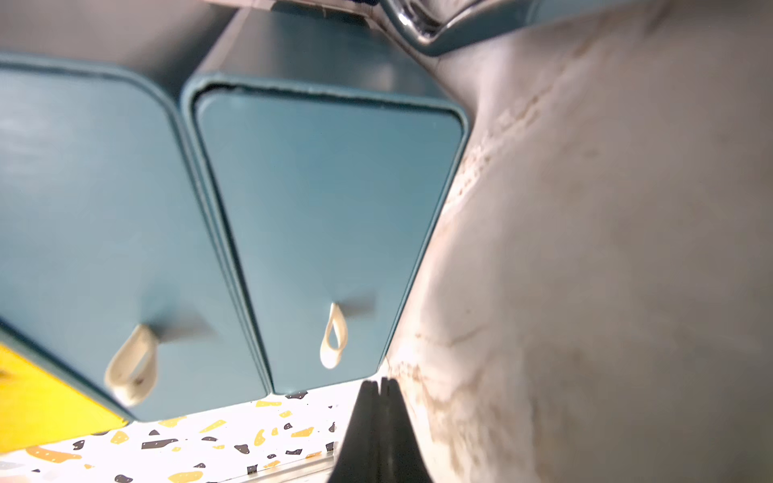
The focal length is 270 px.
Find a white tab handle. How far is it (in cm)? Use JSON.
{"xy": [336, 323], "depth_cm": 11.7}
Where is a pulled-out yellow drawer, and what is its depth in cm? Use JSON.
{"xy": [63, 413], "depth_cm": 12.8}
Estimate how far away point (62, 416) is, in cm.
12.9
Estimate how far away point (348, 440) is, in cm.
6.7
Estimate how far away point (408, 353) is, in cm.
14.3
